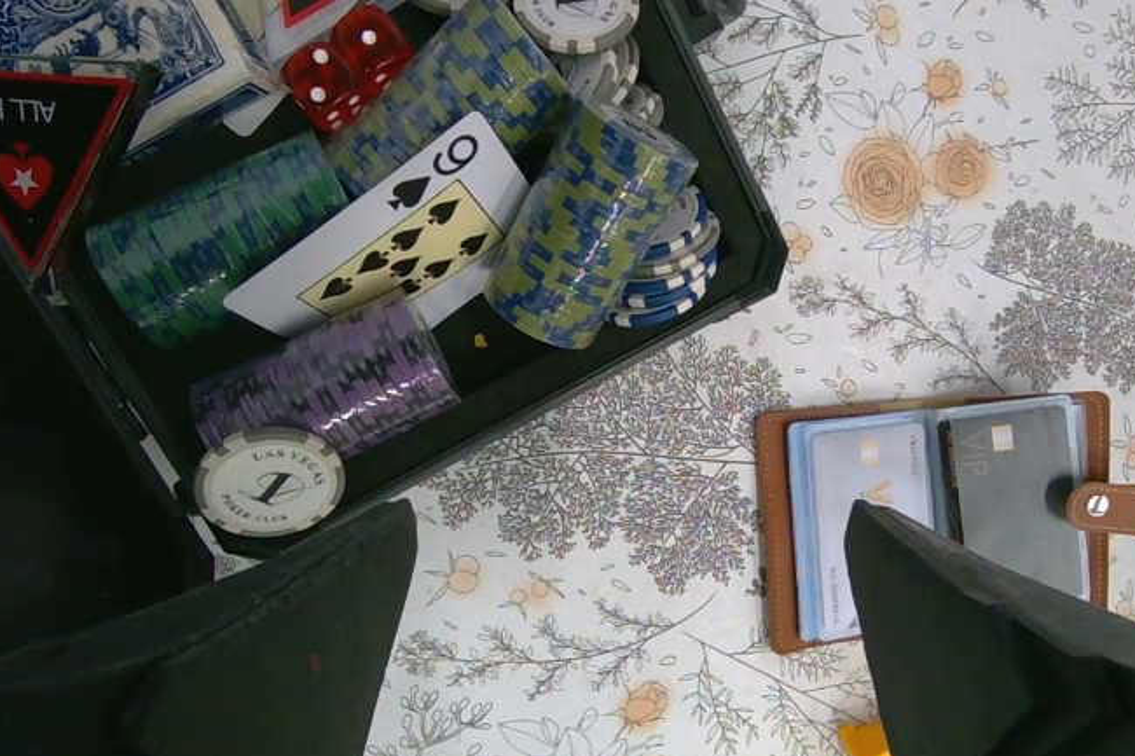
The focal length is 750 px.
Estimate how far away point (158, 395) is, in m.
0.216
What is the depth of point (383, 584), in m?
0.129
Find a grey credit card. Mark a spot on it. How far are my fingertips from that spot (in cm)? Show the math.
Where the fingertips would meet: pixel (635, 521), depth ≈ 14.9 cm
Grey credit card: pixel (1015, 453), depth ≈ 32.5 cm
Forward = object depth - fingertip depth = 32.5 - 14.9 = 17.6 cm
Right of the fingertips ≈ 16.3 cm
Down from the fingertips ≈ -0.7 cm
Straight-line distance = sqrt(forward^2 + right^2 + down^2) = sqrt(17.6^2 + 16.3^2 + (-0.7)^2) = 24.0 cm
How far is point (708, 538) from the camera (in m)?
0.317
